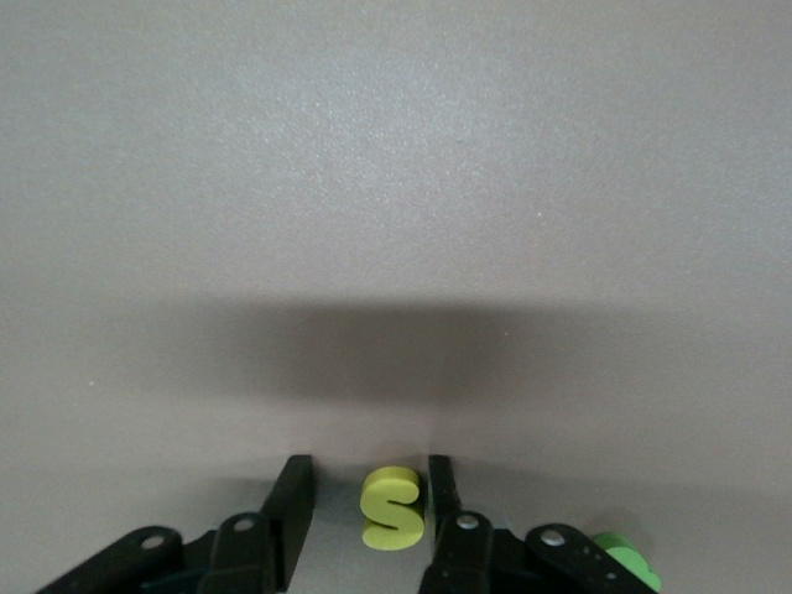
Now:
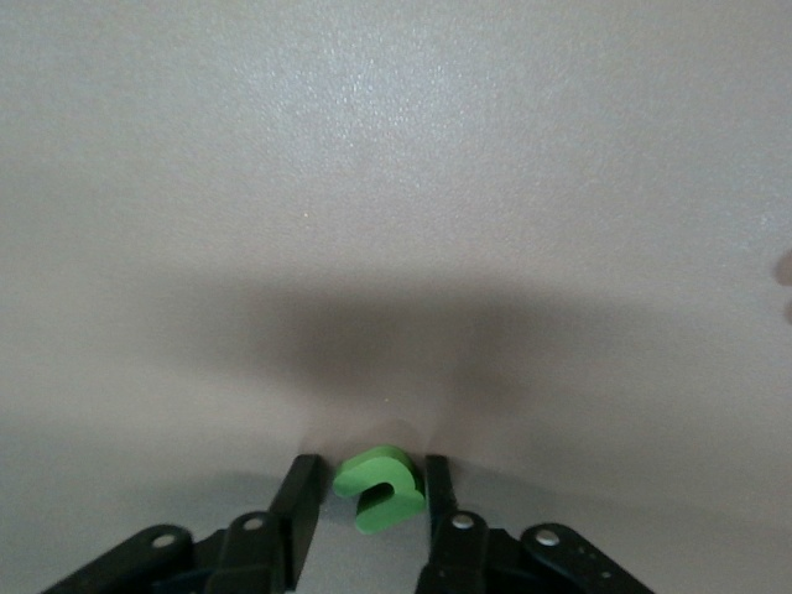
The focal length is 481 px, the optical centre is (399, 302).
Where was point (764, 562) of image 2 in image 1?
out of view
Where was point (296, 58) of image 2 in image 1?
[485, 196]
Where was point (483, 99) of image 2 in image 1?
[658, 205]
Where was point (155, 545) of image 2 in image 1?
on the gripper
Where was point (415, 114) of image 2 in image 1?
[598, 228]
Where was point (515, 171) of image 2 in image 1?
[695, 264]
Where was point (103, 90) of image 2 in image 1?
[310, 251]
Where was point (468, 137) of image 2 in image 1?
[649, 241]
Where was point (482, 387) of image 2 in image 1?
[686, 465]
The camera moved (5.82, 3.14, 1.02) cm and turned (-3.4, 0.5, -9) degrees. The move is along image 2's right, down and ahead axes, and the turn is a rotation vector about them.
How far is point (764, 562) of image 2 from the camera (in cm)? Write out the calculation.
Match in image 1: out of view, so can't triangulate
Depth by eye: about 16.1 cm
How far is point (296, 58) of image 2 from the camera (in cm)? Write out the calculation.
Match in image 1: (485, 196)
Lens distortion: small
With the camera's turn undone = (485, 196) rotated by (3.4, -0.5, 9) degrees = (500, 181)
Shift in x = 500 - 296 = 204 px
Pixels from centre = 500 - 399 = 101 px
Depth = (focal length * move right - pixels from centre * move ahead) / shift = (481 * 5.82 - 101 * 1.02) / 204 = (2799.42 - 103.02) / 204 = 2696.4 / 204 = 13.2 cm
